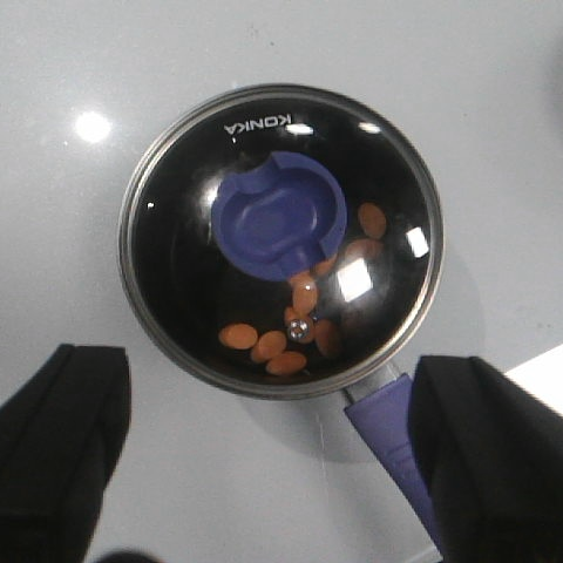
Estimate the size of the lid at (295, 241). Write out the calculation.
Physical size ≈ 17.0 cm
Opposite edges: (120, 241), (441, 241)
Size in pixels = 441 - 120 = 321 px
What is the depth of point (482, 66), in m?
0.408
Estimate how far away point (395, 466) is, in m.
0.282
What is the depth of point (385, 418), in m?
0.294
